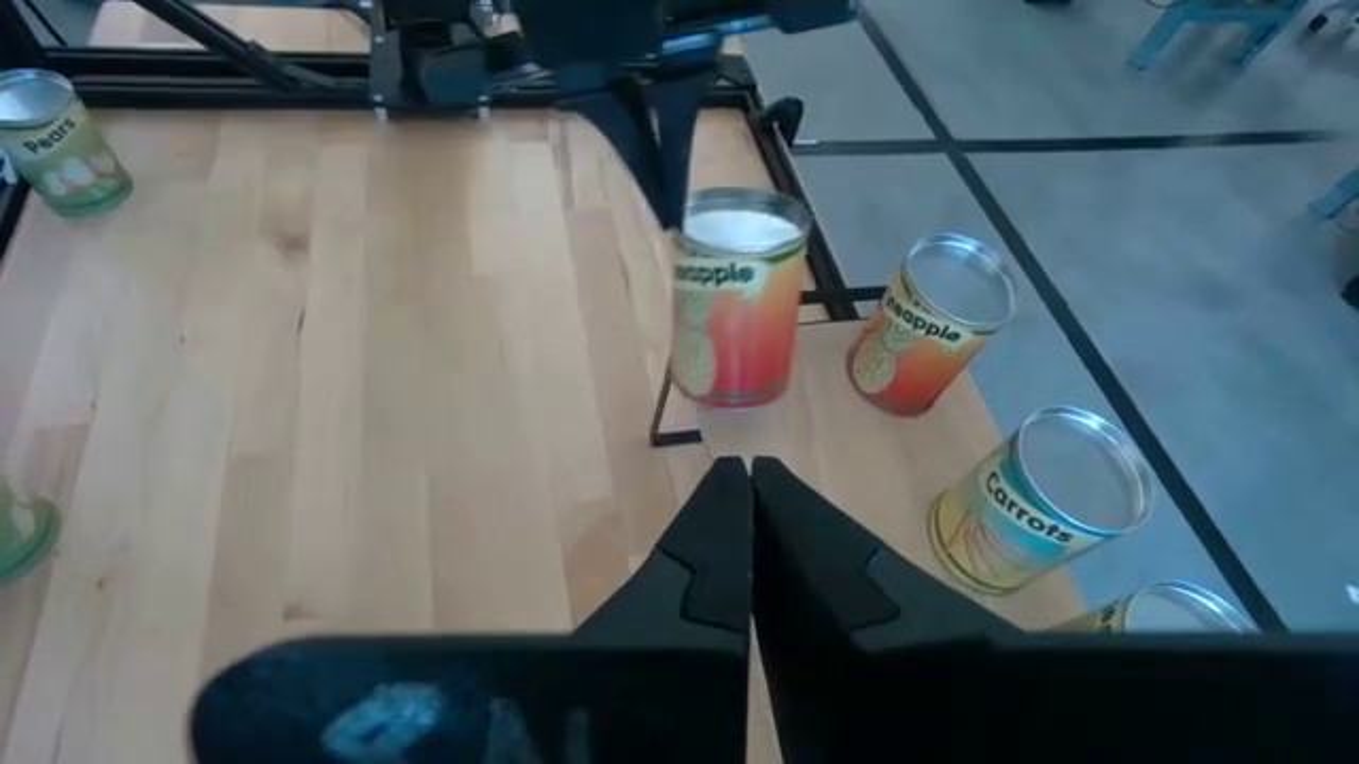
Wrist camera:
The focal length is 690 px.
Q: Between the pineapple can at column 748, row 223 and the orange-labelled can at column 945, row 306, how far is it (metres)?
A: 0.126 m.
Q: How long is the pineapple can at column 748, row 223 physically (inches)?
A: 4.4 in.
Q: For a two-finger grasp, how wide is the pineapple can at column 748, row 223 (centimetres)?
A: 6.1 cm.
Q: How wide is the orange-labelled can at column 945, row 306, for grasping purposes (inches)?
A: 2.4 in.
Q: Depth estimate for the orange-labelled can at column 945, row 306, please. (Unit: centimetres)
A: 37.7 cm.
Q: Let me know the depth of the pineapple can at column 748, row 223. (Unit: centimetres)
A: 33.3 cm.
